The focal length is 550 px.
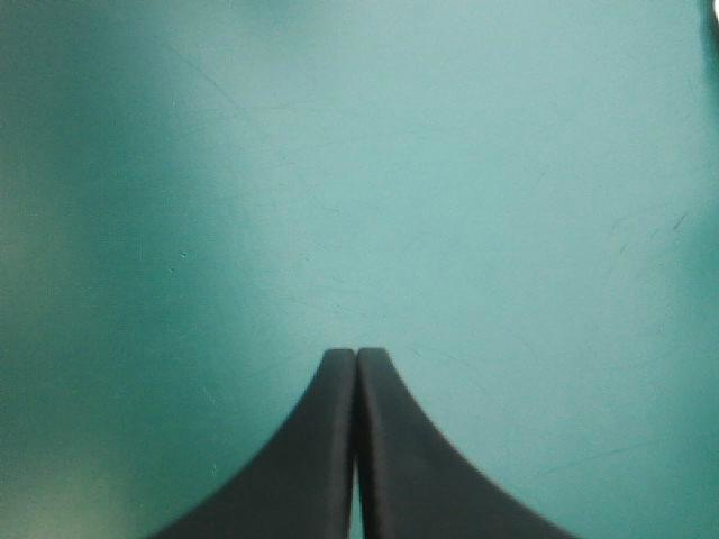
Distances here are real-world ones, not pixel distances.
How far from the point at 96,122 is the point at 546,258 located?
0.360m

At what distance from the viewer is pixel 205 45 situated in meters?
0.466

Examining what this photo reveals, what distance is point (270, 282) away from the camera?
1.303 feet

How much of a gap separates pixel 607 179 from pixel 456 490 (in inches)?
16.86

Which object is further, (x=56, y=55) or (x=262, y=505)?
(x=56, y=55)

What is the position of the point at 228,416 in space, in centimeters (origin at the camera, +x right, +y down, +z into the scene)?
(-8.2, 11.4, 36.3)

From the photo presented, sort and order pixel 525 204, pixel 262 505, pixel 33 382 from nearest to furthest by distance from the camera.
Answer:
pixel 262 505, pixel 33 382, pixel 525 204

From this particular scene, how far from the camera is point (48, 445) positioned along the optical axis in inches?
13.79

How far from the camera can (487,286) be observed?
0.405 meters

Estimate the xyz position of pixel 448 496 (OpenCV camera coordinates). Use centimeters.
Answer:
(1.1, 3.0, 6.6)

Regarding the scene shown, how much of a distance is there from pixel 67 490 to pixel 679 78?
22.04 inches

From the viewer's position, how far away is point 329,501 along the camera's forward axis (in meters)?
0.065

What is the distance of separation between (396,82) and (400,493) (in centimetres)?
43.2

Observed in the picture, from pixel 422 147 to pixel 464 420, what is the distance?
209mm

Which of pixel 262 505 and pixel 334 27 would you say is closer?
pixel 262 505

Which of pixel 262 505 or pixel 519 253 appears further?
pixel 519 253

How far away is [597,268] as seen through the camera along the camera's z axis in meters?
0.416

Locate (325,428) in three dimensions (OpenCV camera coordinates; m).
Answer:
(-0.004, 0.028, 0.084)

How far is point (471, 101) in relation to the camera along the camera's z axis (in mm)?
463

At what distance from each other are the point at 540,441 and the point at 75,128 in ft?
1.334

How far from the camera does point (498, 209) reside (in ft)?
1.407

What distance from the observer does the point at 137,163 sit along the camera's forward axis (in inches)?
16.67

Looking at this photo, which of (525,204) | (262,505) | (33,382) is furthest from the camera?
(525,204)
